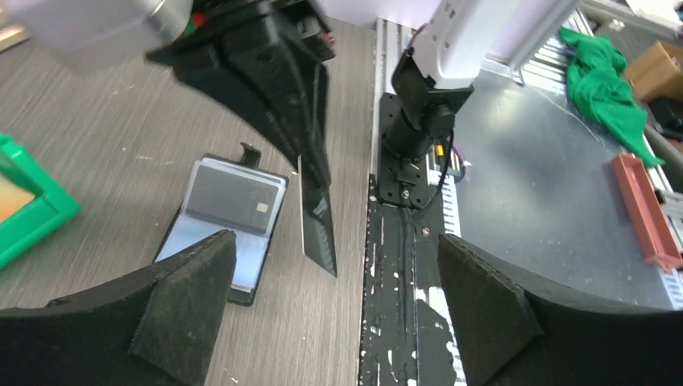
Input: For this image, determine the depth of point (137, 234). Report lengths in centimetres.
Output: ~34.7 cm
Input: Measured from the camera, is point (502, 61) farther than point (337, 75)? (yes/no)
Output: Yes
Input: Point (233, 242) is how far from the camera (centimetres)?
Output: ~14.6 cm
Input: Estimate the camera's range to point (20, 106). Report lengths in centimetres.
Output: ~38.0 cm
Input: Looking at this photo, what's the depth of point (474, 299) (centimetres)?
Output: ~10.5 cm
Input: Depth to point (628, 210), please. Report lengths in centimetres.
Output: ~57.3 cm
